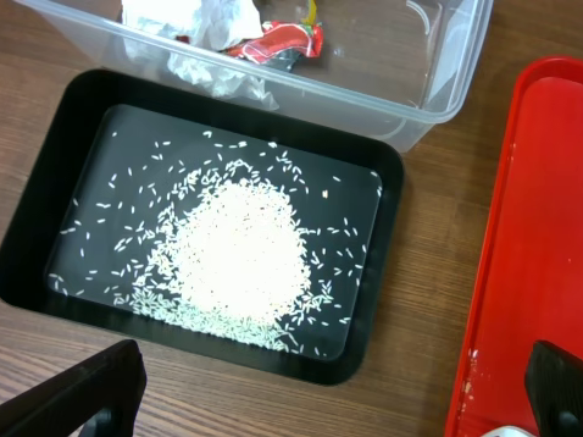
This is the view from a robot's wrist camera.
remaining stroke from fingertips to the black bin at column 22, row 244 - 190 millimeters
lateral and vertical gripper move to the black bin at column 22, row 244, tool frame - 242 millimeters to the left, then 76 millimeters down
